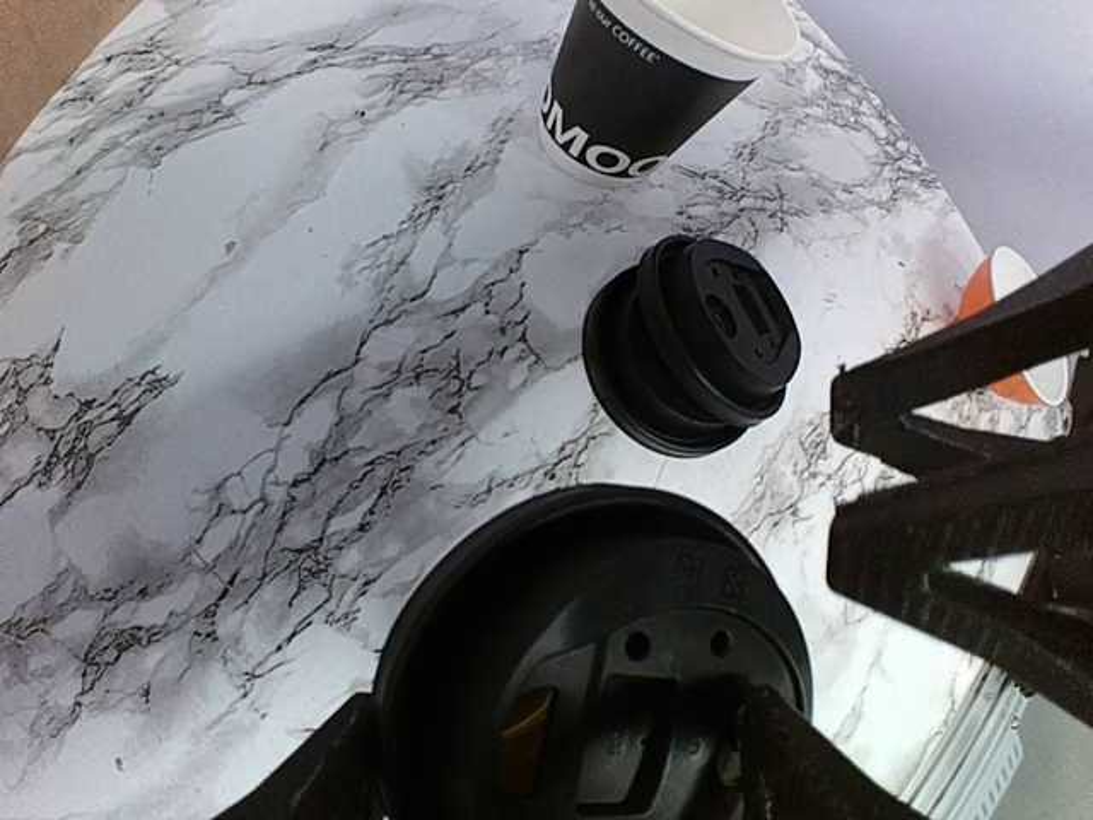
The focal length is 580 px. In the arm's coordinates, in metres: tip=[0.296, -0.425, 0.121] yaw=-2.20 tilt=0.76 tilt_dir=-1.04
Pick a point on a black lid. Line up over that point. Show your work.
Black lid: pixel (692, 342)
Spot straight below the gripper: (562, 721)
Gap right in the picture ≈ 0.080 m
Gap up in the picture ≈ 0.109 m
Picture right, in the arm's axes = (cos(yaw), sin(yaw)) = (cos(-2.20), sin(-2.20)) = (-0.589, -0.808)
Picture up, in the arm's axes = (-sin(yaw), cos(yaw)) = (0.808, -0.589)
Move = gap right × picture right + gap up × picture up = 0.080 × (-0.589, -0.808) + 0.109 × (0.808, -0.589) = (0.041, -0.129) m
Target = tip + move = (0.296, -0.425) + (0.041, -0.129) = (0.337, -0.554) m
Length of the move = √(0.041² + (-0.129)²) = 0.135 m
Lined up before moving (within 0.02 m)? 0.135 ≥ 0.02, so no
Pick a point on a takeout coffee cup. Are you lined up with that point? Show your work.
Takeout coffee cup: pixel (646, 69)
Spot straight below the gripper: (562, 721)
Gap right in the picture ≈ 0.045 m
Gap up in the picture ≈ 0.196 m
Picture right, in the arm's axes = (cos(yaw), sin(yaw)) = (cos(-2.20), sin(-2.20)) = (-0.589, -0.808)
Picture up, in the arm's axes = (-sin(yaw), cos(yaw)) = (0.808, -0.589)
Move = gap right × picture right + gap up × picture up = 0.045 × (-0.589, -0.808) + 0.196 × (0.808, -0.589) = (0.132, -0.152) m
Target = tip + move = (0.296, -0.425) + (0.132, -0.152) = (0.428, -0.577) m
Length of the move = √(0.132² + (-0.152)²) = 0.201 m
Lined up (within 0.02 m)? 0.201 ≥ 0.02, so no
